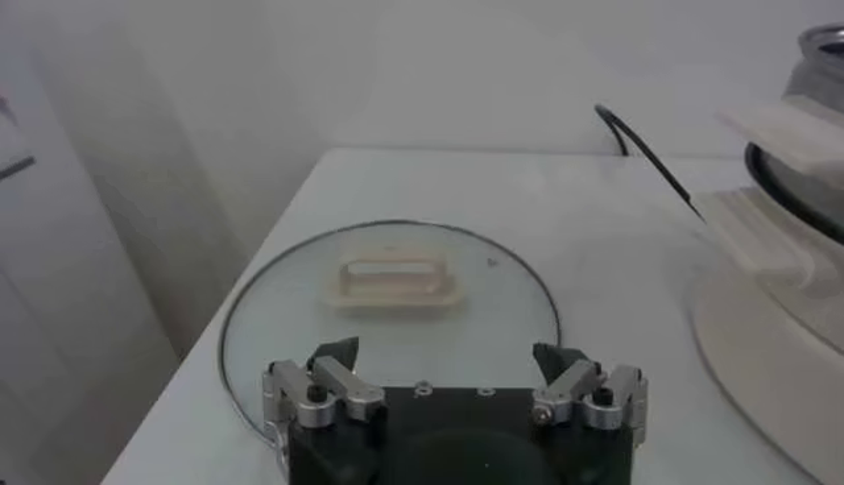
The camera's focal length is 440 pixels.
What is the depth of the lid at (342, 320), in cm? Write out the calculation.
True size ≈ 28.0 cm
Edge pixels: (221, 340), (547, 289)
Size in pixels = √((547 − 221)² + (340 − 289)²) = 330 px
Depth = focal length × true size / size in pixels = 440 × 28.0 / 330 = 37.3 cm
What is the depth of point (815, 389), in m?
0.245
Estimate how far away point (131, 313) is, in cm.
62.8
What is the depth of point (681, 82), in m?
0.582
